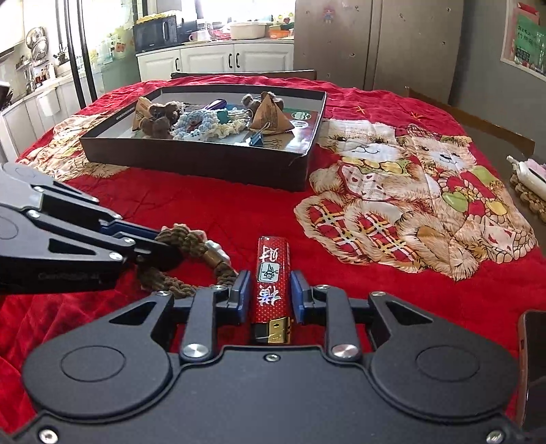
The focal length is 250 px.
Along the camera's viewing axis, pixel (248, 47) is 58.0 in out.
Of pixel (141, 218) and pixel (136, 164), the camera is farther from pixel (136, 164).
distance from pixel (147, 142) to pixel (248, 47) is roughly 64.1 in
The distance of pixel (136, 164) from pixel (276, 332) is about 10.2 in.
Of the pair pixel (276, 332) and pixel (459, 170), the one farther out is pixel (459, 170).
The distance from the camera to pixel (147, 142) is 9.7 in.
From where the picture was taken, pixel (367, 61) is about 42.6 in away.
